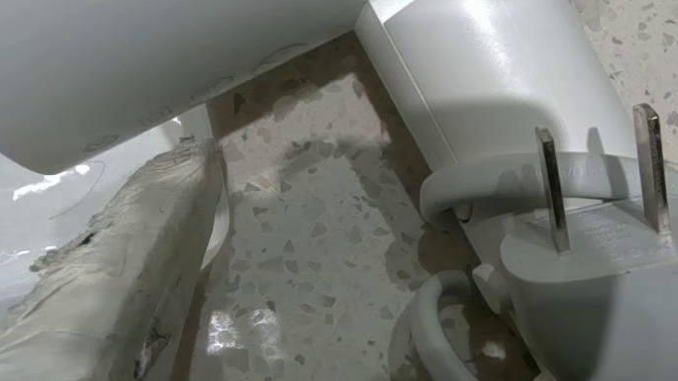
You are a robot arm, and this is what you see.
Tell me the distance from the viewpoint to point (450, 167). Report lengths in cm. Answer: approx. 11.0 centimeters
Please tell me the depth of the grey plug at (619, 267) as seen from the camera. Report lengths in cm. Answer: approx. 8.8 centimeters
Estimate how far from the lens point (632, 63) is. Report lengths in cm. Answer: approx. 15.1 centimeters
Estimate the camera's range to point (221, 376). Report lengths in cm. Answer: approx. 13.5 centimeters
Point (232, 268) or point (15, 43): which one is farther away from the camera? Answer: point (232, 268)
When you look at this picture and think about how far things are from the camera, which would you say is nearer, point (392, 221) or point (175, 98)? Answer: point (175, 98)
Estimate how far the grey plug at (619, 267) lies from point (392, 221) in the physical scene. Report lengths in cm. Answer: approx. 6.1 centimeters
